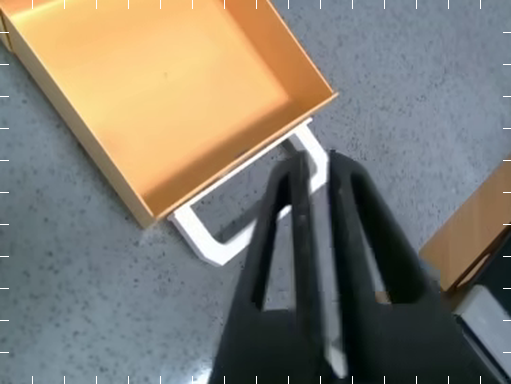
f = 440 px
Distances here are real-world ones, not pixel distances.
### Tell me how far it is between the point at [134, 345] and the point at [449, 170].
About 15 inches.

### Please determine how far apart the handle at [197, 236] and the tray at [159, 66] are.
About 6 inches.

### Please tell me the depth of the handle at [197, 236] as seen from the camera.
About 13 inches.

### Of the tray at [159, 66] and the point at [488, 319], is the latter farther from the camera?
Yep.

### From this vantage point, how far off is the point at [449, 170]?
About 19 inches.

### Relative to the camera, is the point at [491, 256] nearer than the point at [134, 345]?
Nope.

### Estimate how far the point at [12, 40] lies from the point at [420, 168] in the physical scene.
About 16 inches.

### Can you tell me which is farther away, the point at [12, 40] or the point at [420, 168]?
The point at [420, 168].

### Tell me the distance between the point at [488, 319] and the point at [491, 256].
About 3 inches.

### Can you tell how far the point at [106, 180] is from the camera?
About 14 inches.

